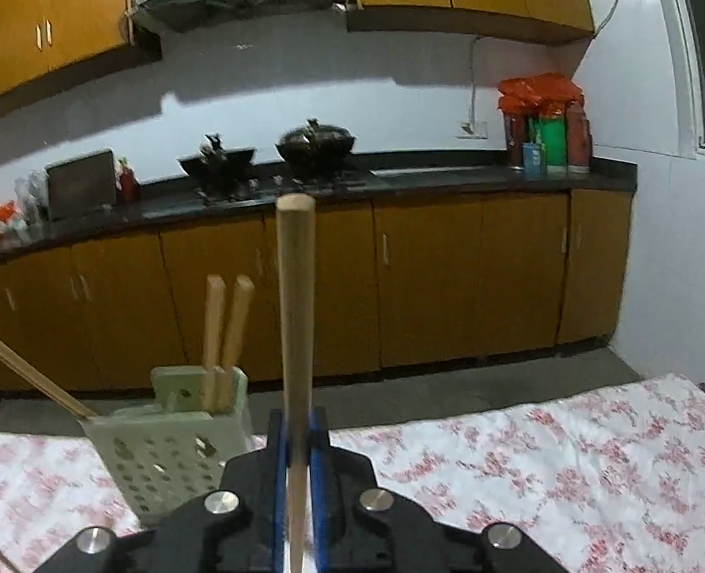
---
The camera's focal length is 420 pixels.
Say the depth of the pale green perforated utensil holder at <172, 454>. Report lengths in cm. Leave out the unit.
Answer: 28
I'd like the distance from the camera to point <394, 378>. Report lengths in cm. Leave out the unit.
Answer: 168
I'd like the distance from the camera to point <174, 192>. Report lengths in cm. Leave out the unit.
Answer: 184
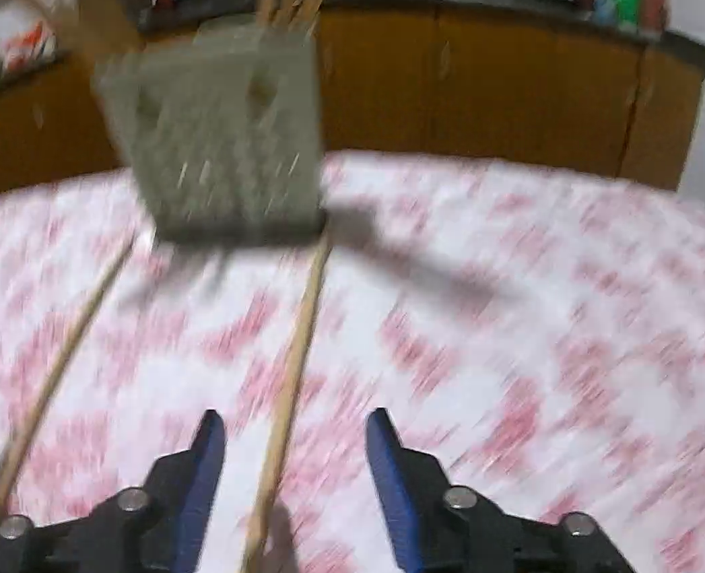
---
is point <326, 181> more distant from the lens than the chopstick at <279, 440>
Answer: Yes.
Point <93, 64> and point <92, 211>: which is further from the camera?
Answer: point <92, 211>
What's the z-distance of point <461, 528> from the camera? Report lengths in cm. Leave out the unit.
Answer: 7
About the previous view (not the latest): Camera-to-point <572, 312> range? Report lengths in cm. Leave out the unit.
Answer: 164
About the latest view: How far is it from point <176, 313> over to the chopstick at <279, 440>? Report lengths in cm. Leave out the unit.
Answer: 11
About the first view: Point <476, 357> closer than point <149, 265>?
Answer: No.
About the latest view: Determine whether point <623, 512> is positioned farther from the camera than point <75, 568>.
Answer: Yes.
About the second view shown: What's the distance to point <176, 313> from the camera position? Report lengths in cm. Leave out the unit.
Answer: 24
